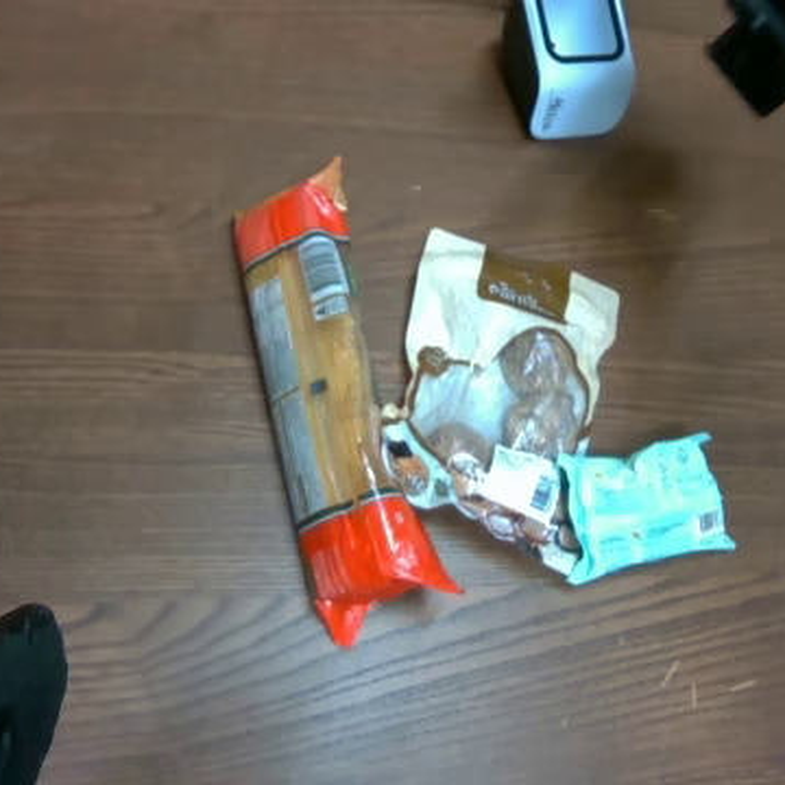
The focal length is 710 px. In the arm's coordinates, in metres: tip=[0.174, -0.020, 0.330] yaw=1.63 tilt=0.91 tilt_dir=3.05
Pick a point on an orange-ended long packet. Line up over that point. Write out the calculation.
Orange-ended long packet: pixel (365, 541)
Where the gripper would land: (300, 705)
Error right in the picture ≈ 0.027 m
Error up in the picture ≈ 0.082 m
Picture right, in the arm's axes = (cos(yaw), sin(yaw)) = (cos(1.63), sin(1.63)) = (-0.059, 0.998)
Picture up, in the arm's axes = (-sin(yaw), cos(yaw)) = (-0.998, -0.059)
Move = error right · picture right + error up · picture up = 0.027 · (-0.059, 0.998) + 0.082 · (-0.998, -0.059) = (-0.083, 0.022) m
New position = tip + move = (0.174, -0.020) + (-0.083, 0.022) = (0.091, 0.002) m
Distance to move = √((-0.083)² + 0.022²) = 0.086 m
Lined up before moving (within 0.02 m)? 0.086 ≥ 0.02, so no
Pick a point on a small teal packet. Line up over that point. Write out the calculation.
Small teal packet: pixel (642, 500)
Where the gripper would land: (300, 705)
Error right in the picture ≈ 0.208 m
Error up in the picture ≈ 0.124 m
Picture right, in the arm's axes = (cos(yaw), sin(yaw)) = (cos(1.63), sin(1.63)) = (-0.059, 0.998)
Picture up, in the arm's axes = (-sin(yaw), cos(yaw)) = (-0.998, -0.059)
Move = error right · picture right + error up · picture up = 0.208 · (-0.059, 0.998) + 0.124 · (-0.998, -0.059) = (-0.136, 0.200) m
New position = tip + move = (0.174, -0.020) + (-0.136, 0.200) = (0.038, 0.180) m
Distance to move = √((-0.136)² + 0.200²) = 0.242 m
Lined up before moving (within 0.02 m)? 0.242 ≥ 0.02, so no
